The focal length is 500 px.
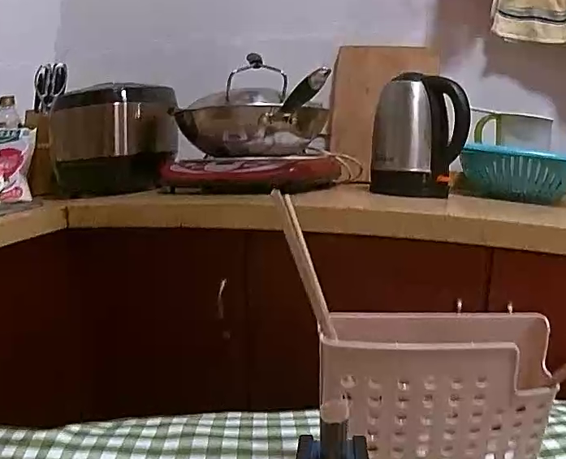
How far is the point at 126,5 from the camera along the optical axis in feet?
4.623

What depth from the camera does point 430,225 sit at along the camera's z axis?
662 millimetres

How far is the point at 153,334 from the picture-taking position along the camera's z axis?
85.1cm

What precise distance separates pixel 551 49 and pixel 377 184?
63.3cm

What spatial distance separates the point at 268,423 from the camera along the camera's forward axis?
0.488m

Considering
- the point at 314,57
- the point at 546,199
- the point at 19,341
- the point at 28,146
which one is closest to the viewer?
the point at 19,341

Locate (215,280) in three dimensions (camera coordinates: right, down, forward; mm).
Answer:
(-108, 79, 793)

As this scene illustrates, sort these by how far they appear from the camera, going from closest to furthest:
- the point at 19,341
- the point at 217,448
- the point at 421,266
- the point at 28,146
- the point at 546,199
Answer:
the point at 217,448 → the point at 421,266 → the point at 19,341 → the point at 546,199 → the point at 28,146

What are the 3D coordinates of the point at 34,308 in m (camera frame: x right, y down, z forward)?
(-0.438, 0.119, 0.796)

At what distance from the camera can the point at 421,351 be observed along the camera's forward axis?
1.014 feet

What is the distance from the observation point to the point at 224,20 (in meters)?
1.321

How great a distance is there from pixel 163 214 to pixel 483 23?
90.1 cm

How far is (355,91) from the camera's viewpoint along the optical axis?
3.953 feet

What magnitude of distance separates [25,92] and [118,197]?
639mm

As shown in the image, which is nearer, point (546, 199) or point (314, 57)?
point (546, 199)

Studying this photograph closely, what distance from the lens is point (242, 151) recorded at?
3.144 ft

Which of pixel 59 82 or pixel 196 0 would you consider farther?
pixel 196 0

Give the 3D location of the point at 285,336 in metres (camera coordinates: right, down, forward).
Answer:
(0.003, 0.167, 0.770)

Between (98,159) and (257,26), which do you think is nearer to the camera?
(98,159)

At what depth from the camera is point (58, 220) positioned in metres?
0.841

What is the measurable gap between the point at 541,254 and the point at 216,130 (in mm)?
622

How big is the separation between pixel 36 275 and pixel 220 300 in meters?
0.336

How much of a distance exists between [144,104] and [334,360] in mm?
839
